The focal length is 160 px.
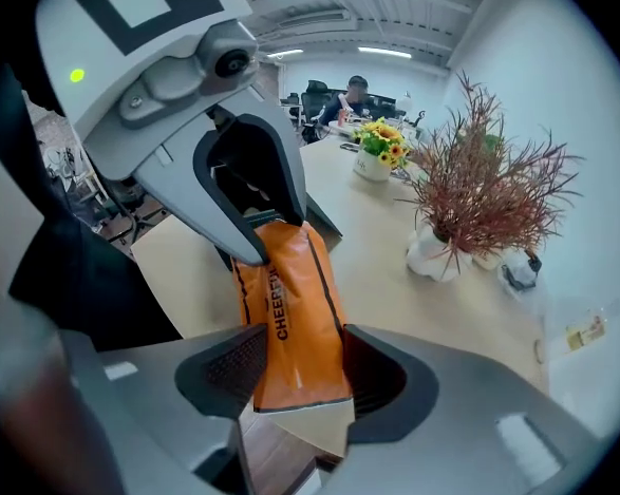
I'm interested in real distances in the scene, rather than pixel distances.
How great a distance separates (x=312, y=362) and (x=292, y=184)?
0.12 meters

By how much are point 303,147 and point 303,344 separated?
0.79 m

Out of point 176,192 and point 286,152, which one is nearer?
point 176,192

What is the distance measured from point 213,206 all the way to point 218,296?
0.580ft

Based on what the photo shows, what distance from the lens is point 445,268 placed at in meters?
0.19

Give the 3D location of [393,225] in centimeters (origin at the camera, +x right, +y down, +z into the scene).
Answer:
(18.2, -4.8, 32.3)

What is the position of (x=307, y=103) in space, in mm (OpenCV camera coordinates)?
(-22, -1885, 1665)

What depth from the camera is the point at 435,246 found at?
0.19 m

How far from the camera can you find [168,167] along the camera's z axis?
0.197 feet

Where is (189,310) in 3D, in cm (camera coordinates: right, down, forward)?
(-17.3, 9.2, 18.7)

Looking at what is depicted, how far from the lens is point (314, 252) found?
11.5 centimetres

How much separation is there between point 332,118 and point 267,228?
2.12m

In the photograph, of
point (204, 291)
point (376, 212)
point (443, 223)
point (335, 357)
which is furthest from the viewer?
point (376, 212)

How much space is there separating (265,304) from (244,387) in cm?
5.7

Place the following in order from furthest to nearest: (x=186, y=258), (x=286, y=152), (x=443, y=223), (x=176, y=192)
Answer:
(x=186, y=258)
(x=443, y=223)
(x=286, y=152)
(x=176, y=192)

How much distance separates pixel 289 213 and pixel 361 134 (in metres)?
0.44

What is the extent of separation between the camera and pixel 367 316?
19.6 centimetres

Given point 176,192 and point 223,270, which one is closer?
point 176,192

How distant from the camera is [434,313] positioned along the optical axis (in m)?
0.20

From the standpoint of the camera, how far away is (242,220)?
9.4cm

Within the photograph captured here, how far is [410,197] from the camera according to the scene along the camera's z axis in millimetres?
415

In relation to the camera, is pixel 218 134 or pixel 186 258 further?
pixel 186 258

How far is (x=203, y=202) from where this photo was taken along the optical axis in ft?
0.25
